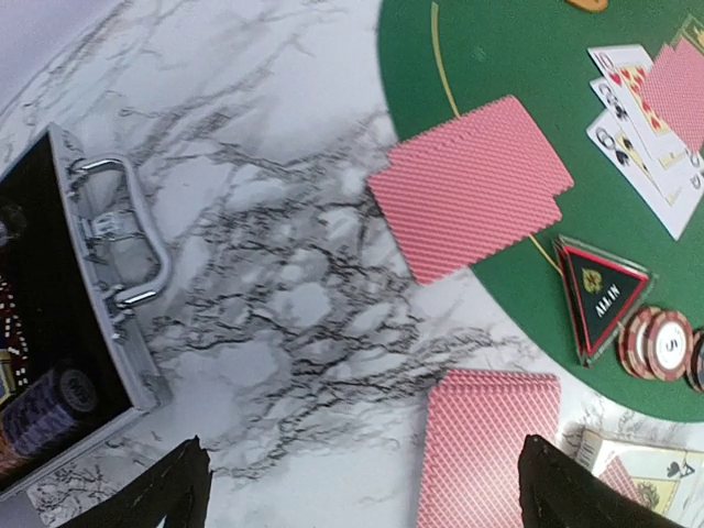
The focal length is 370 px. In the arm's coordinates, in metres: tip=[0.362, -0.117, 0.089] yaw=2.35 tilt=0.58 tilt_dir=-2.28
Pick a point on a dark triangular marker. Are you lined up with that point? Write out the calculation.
Dark triangular marker: at (605, 285)
Where the gripper would land: (372, 404)
Offset right in the image: about 0.126 m
Offset up in the image: about 0.054 m
Image right, in the arm's axes = (cos(yaw), sin(yaw)) = (cos(2.35), sin(2.35)) = (-0.703, 0.711)
Image up, in the arm's axes = (-sin(yaw), cos(yaw)) = (-0.711, -0.703)
Move = offset right * image right + offset up * image up = 0.126 * (-0.703, 0.711) + 0.054 * (-0.711, -0.703) = (-0.127, 0.052) m
New position = tip + move = (0.362, -0.117) + (-0.127, 0.052) = (0.235, -0.065) m
Distance to move = sqrt((-0.127)^2 + 0.052^2) = 0.137 m
Lined up (within 0.02 m)? 0.137 >= 0.02, so no
